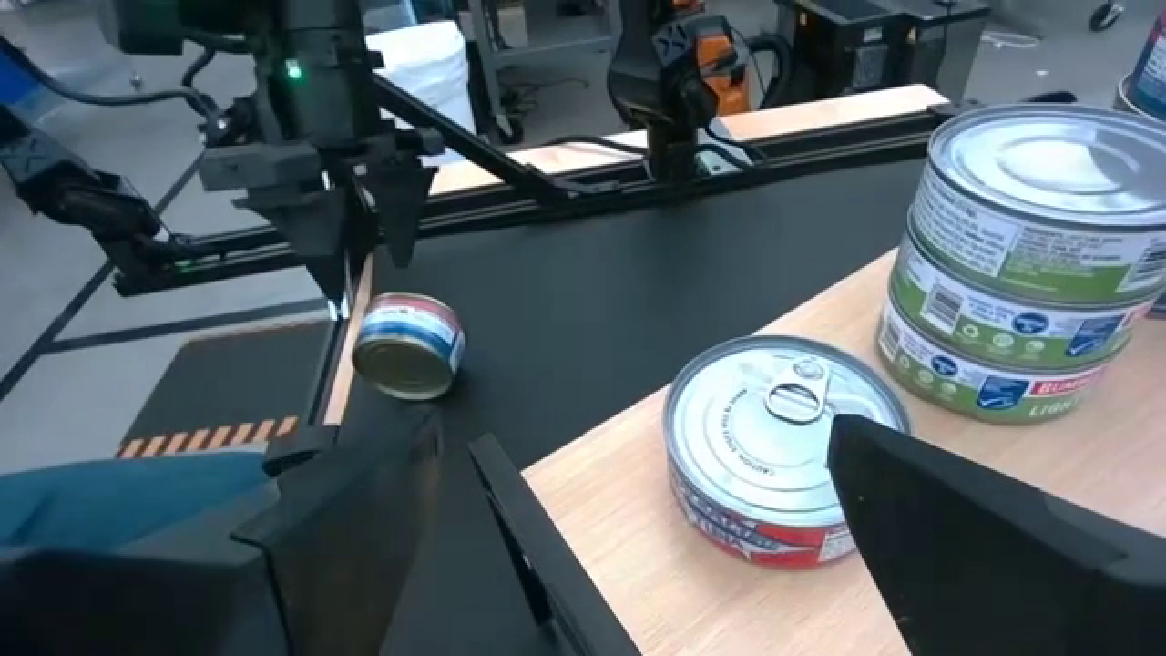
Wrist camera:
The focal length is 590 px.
> In this image, is the blue-and-red-labelled can at (410, 339) narrower than 50 mm?
no
> checking depth order, the blue-and-red-labelled can at (410, 339) or the green-labelled tin at (997, 394) nearer the camera?
the green-labelled tin
